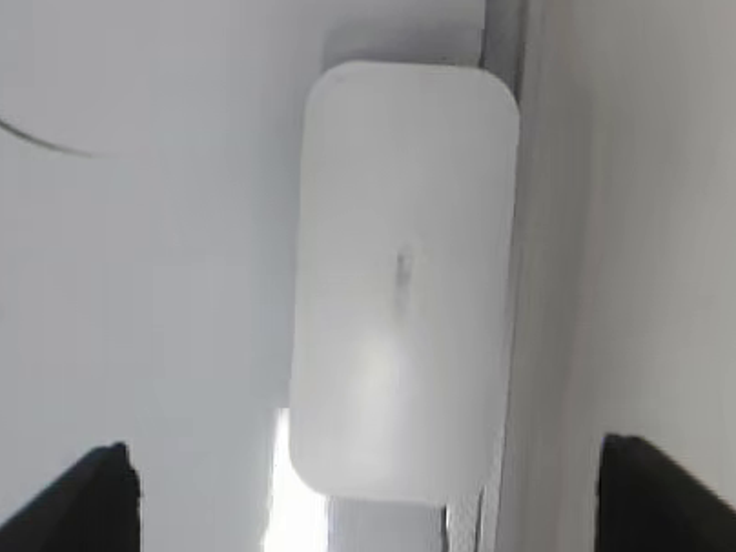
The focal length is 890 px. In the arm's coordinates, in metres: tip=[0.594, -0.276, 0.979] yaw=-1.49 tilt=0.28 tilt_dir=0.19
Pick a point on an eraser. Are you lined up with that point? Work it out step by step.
Eraser: at (405, 279)
Going straight down, the gripper lands at: (369, 326)
Offset right in the picture ~ 0.011 m
Offset up in the picture ~ 0.015 m
Picture right, in the arm's axes = (cos(yaw), sin(yaw)) = (cos(-1.49), sin(-1.49)) = (0.081, -0.997)
Picture up, in the arm's axes = (-sin(yaw), cos(yaw)) = (0.997, 0.081)
Move = offset right * picture right + offset up * picture up = 0.011 * (0.081, -0.997) + 0.015 * (0.997, 0.081) = (0.016, -0.010) m
Target = tip + move = (0.594, -0.276) + (0.016, -0.010) = (0.610, -0.286) m
Length of the move = sqrt(0.016**2 + (-0.010)**2) = 0.019 m
Lined up (within 0.02 m)? 0.019 < 0.02, so yes
